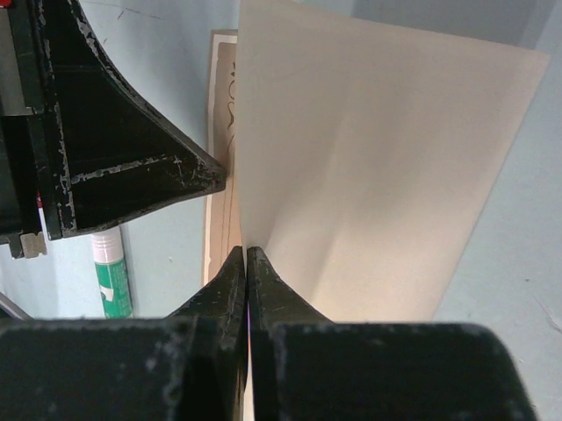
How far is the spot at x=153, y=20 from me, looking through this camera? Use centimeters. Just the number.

18.5

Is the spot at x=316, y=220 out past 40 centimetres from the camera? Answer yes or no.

no

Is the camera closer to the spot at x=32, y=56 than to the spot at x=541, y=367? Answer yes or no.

yes

